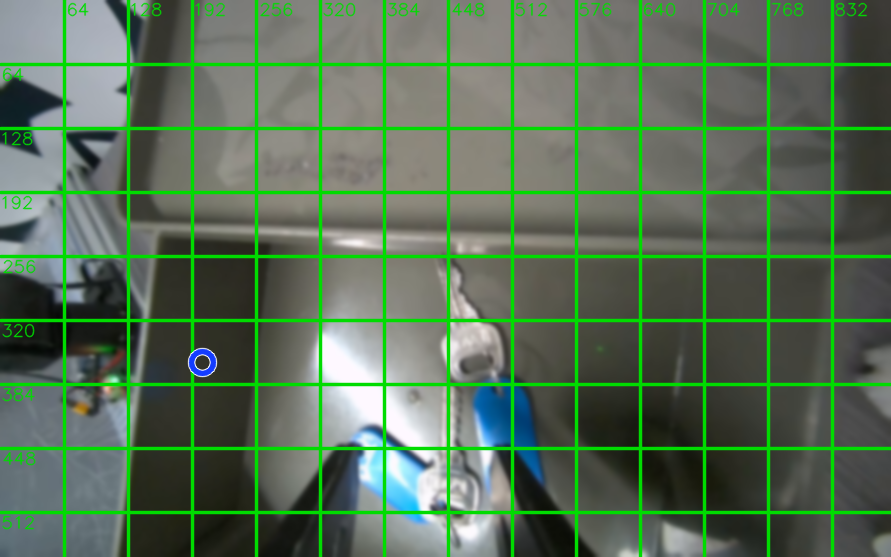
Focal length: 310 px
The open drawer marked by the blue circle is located 11.5 centimeters from the end effector's fingertips.
